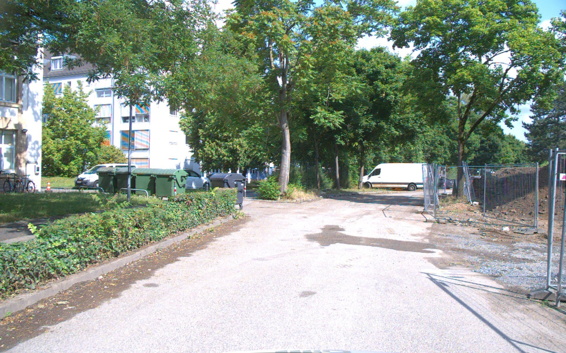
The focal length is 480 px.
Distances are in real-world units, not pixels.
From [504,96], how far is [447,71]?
3.45m

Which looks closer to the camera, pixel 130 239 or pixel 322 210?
pixel 130 239

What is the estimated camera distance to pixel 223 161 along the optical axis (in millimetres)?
39627

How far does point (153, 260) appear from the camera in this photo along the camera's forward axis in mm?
8329

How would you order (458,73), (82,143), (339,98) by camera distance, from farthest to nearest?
(82,143), (339,98), (458,73)

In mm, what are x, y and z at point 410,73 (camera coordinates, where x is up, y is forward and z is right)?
(5286, 26412, 6799)

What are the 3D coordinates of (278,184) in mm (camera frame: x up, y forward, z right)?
(-555, 25202, -476)

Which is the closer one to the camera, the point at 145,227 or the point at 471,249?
the point at 145,227

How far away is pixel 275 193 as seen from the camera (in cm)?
2497

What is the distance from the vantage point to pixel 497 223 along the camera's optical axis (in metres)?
17.6

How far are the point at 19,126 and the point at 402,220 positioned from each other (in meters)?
21.2

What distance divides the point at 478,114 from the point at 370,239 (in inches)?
732

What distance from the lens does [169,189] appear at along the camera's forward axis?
21.8 meters

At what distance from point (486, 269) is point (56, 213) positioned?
12.6 metres

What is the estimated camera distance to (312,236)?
12.7 meters

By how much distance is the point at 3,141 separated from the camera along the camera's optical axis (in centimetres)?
2619

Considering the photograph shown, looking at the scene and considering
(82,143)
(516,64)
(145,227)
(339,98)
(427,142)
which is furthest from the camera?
(427,142)

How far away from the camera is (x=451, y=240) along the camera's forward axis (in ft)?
43.0

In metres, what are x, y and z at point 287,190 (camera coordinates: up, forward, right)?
(-0.87, 26.15, -0.02)

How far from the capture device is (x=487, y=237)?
13909 mm

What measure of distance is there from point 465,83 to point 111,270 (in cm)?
1883

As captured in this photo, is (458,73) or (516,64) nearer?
(516,64)

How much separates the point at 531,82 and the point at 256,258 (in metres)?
16.4
